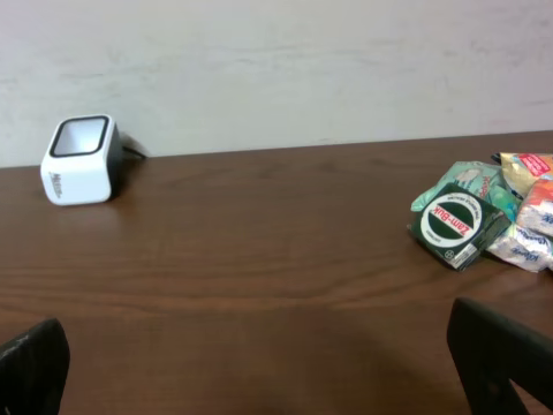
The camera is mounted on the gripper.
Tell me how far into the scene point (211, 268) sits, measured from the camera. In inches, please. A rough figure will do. 15 in.
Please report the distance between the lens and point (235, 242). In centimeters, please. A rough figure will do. 40 cm.
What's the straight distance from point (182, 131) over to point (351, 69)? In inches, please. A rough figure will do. 11 in.
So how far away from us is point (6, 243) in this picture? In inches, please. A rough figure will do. 16 in.
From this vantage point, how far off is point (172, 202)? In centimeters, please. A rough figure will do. 48 cm.
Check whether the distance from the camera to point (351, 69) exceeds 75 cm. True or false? False.
